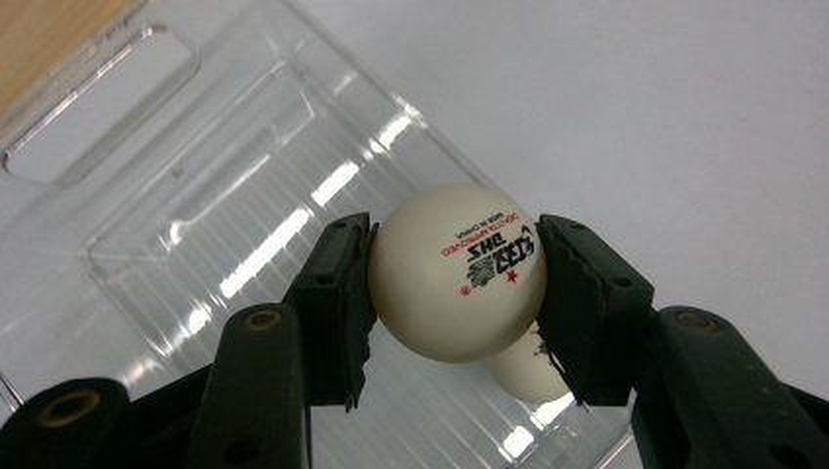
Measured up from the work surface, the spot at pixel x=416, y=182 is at 0.00 m.
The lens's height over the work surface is 0.21 m.
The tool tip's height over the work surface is 0.09 m.
